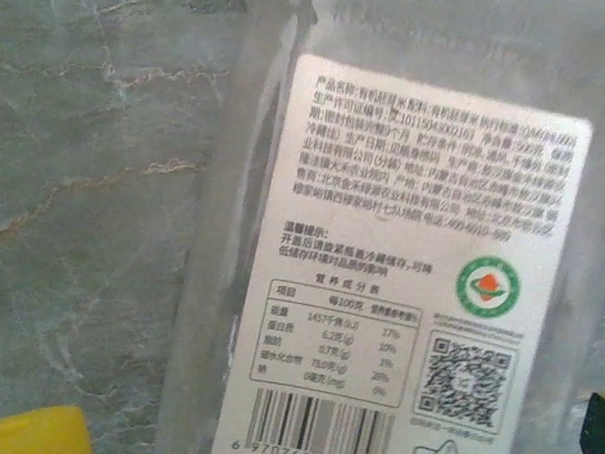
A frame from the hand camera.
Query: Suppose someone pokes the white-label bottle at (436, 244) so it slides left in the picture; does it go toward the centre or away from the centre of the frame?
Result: toward the centre
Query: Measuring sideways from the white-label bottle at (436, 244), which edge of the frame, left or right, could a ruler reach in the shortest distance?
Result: right
